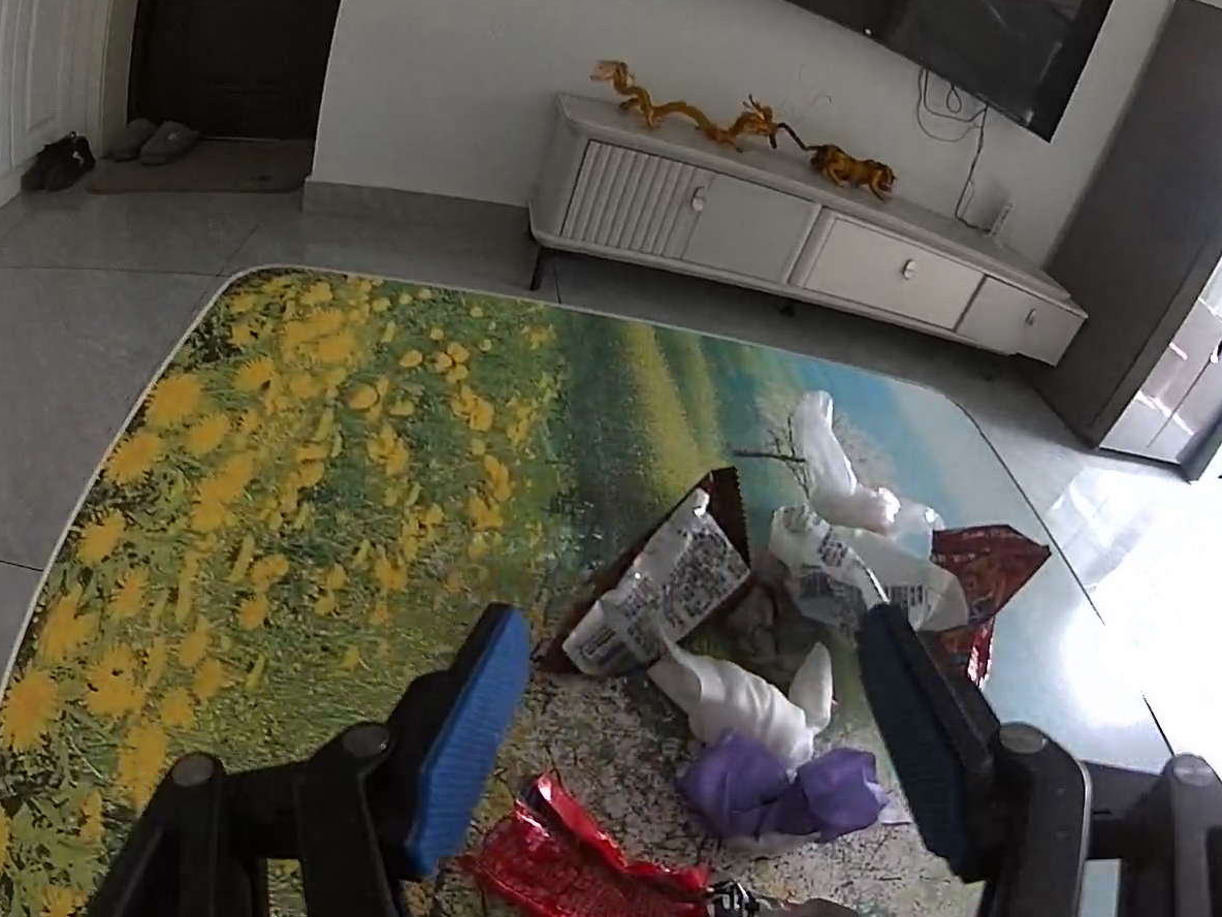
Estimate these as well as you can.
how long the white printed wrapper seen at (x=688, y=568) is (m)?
I'd guess 0.075 m.
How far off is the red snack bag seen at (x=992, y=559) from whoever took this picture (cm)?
Depth: 27.4 cm.
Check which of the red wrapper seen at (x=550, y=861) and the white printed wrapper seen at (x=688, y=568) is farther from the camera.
I think the white printed wrapper.
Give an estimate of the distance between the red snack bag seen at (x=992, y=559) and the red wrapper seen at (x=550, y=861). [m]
The distance is about 0.230 m.
